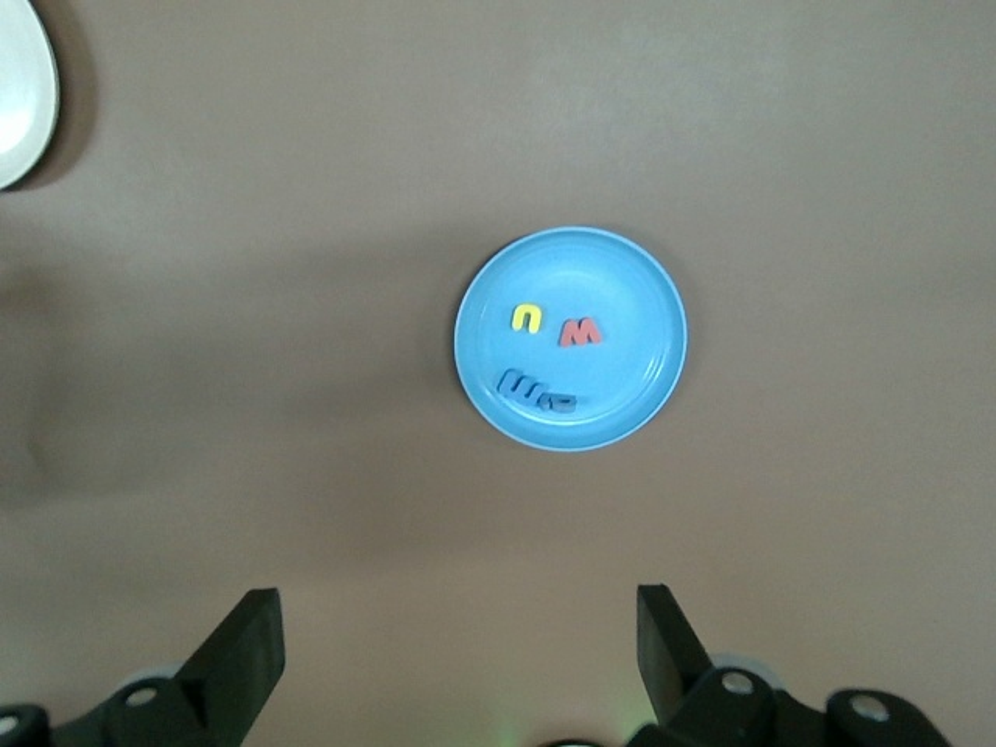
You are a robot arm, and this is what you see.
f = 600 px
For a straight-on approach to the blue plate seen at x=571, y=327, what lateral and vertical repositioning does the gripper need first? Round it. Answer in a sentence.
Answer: Jog 8 cm to the right and 6 cm up.
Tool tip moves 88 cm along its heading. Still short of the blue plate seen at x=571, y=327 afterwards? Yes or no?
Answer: no
